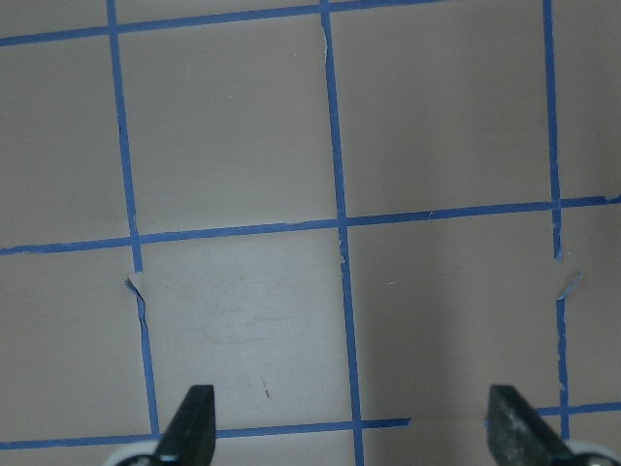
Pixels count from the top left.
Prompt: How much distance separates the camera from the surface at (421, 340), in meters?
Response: 0.521 meters

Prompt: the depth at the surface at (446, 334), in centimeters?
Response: 51.9 centimeters

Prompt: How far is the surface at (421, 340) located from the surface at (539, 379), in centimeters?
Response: 14.4 centimeters

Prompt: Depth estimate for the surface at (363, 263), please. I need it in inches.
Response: 20.3 inches

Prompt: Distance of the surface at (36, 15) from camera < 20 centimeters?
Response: no

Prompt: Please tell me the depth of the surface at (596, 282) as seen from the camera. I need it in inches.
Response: 20.1 inches

